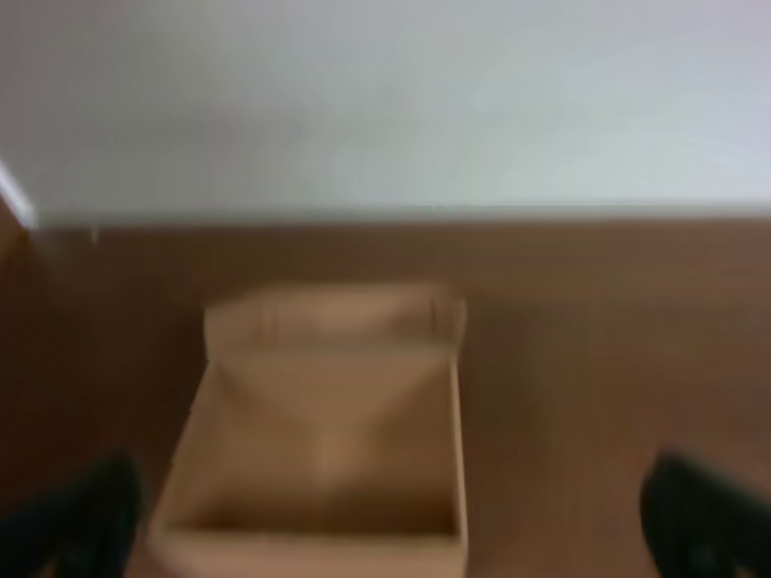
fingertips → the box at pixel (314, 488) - 0.376 m
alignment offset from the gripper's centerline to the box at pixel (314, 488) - left by 0.073 m; down by 0.271 m
